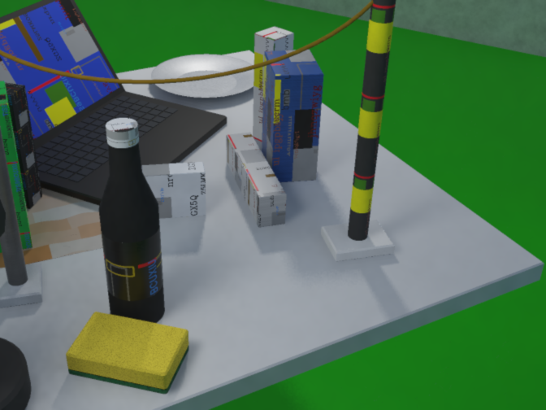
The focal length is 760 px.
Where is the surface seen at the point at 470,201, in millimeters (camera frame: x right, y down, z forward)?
(649, -12, 2493)

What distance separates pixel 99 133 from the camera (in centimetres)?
117.0

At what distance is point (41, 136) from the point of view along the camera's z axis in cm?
114.3

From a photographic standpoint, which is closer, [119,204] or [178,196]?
[119,204]

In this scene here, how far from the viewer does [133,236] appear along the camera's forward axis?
753 millimetres

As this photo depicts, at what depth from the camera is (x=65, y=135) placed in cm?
115.9

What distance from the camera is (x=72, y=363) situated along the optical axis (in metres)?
0.749

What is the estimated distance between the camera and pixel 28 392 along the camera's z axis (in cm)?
72.0

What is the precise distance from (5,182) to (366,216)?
1.374ft

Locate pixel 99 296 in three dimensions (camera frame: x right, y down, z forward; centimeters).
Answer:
(-19.8, 10.4, 86.3)

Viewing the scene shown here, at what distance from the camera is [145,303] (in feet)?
2.635

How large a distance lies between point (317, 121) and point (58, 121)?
0.416m

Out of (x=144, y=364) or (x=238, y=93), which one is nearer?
(x=144, y=364)

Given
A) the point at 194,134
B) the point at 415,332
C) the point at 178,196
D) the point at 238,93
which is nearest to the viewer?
the point at 178,196

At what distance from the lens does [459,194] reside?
99.59 inches

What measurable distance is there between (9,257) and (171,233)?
0.704 ft

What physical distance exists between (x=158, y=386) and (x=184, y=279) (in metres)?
0.181
